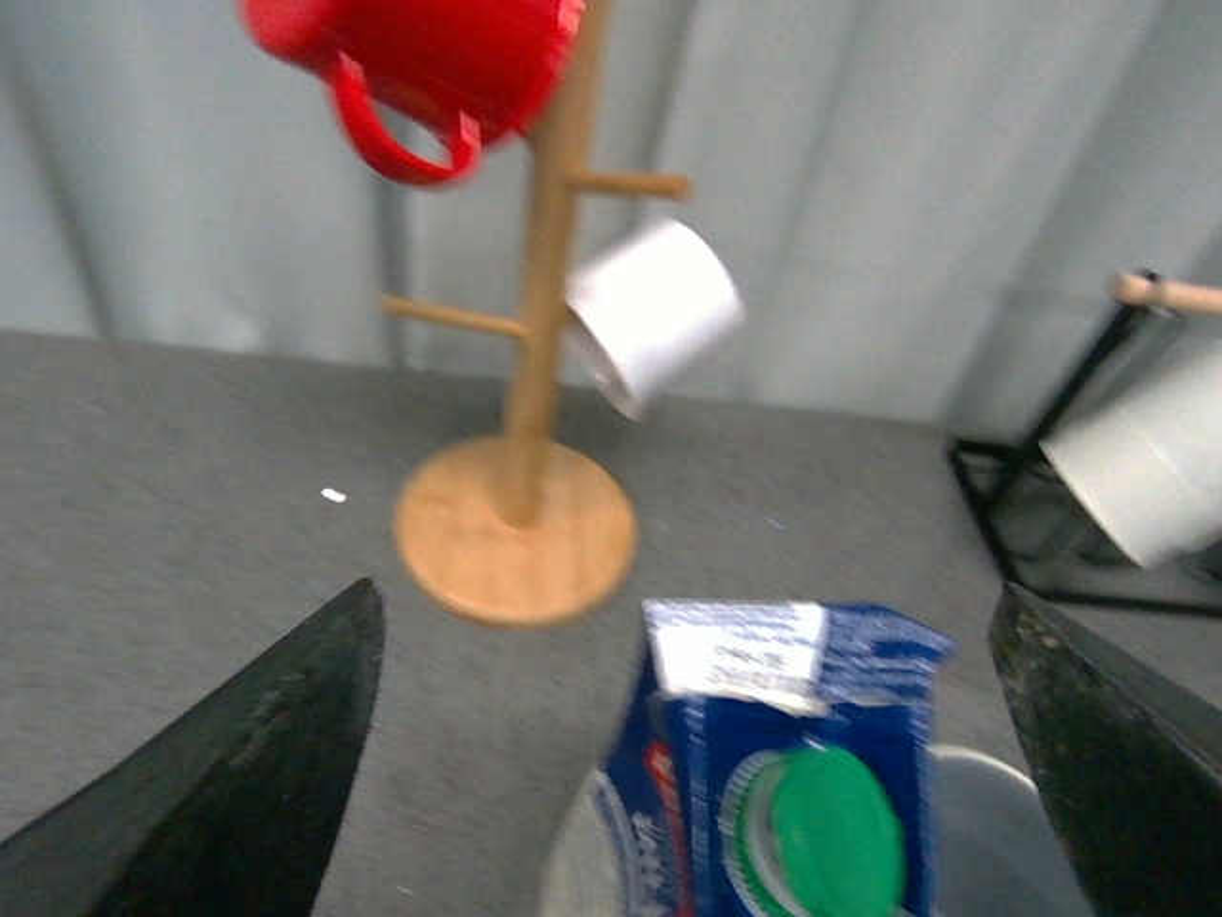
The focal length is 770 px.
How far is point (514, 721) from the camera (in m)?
0.348
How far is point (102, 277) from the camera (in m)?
0.472
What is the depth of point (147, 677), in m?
0.332
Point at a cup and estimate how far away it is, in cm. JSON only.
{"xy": [655, 304], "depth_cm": 32.8}
